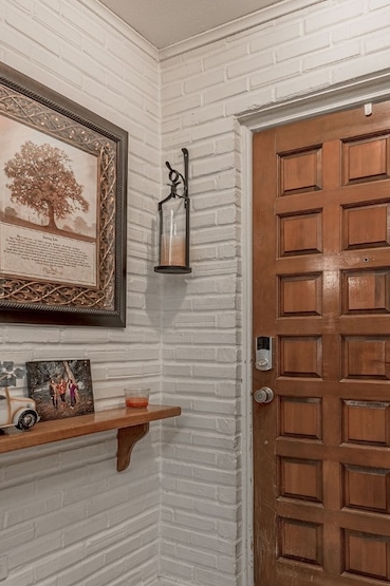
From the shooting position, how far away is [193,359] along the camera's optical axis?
225 centimetres

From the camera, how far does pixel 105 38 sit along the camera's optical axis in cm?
222

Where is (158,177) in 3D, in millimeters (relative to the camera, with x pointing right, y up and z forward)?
(-170, 539, 2438)

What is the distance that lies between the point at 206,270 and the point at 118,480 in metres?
1.01

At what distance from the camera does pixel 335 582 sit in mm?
1855

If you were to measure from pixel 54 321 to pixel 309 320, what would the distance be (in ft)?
3.30

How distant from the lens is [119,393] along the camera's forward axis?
2.14 meters

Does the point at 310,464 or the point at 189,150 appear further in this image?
the point at 189,150

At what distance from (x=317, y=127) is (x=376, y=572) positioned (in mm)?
1806

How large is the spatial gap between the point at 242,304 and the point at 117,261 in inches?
22.4

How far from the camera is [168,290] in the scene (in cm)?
237

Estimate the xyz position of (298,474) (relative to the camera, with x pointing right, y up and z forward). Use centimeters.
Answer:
(44, -77, 199)

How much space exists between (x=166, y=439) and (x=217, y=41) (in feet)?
6.01

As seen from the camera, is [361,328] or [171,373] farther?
[171,373]

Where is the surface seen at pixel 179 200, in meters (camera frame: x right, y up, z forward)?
(-0.07, 0.41, 2.29)

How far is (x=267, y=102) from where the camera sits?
2154 mm

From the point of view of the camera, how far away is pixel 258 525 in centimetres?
206

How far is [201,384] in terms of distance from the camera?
2.22 metres

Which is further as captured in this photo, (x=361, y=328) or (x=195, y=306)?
(x=195, y=306)

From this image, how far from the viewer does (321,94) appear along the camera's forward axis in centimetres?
204

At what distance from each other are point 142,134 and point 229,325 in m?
0.97
